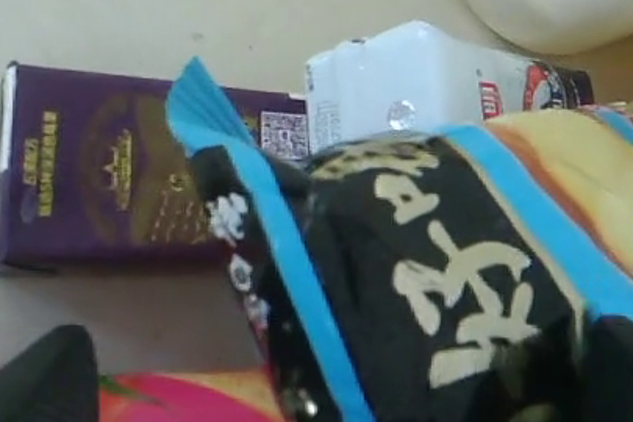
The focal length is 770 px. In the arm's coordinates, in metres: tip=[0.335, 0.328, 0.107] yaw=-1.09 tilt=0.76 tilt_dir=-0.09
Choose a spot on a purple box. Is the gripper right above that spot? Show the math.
Purple box: at (96, 188)
Where the gripper would land: (346, 374)
Error right in the image ≈ -0.026 m
Error up in the image ≈ 0.043 m
Image right, in the arm's axes = (cos(yaw), sin(yaw)) = (cos(-1.09), sin(-1.09)) = (0.462, -0.887)
Image up, in the arm's axes = (-sin(yaw), cos(yaw)) = (0.887, 0.462)
Move = error right × image right + error up × image up = -0.026 × (0.462, -0.887) + 0.043 × (0.887, 0.462) = (0.026, 0.043) m
New position = tip + move = (0.335, 0.328) + (0.026, 0.043) = (0.361, 0.371) m
Distance to move = √(0.026² + 0.043²) = 0.050 m
Lined up (within 0.02 m)? 0.050 ≥ 0.02, so no
